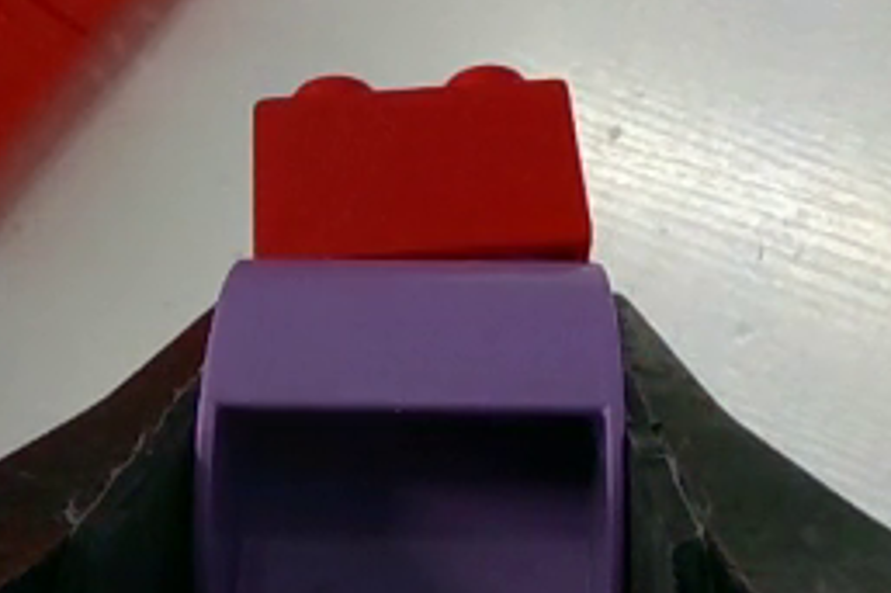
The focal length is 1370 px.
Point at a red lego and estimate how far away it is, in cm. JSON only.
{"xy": [462, 171], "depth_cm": 13.5}
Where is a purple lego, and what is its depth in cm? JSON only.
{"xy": [407, 421], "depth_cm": 10.8}
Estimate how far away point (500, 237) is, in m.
0.130
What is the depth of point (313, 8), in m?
0.471
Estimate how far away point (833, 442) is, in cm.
35.0
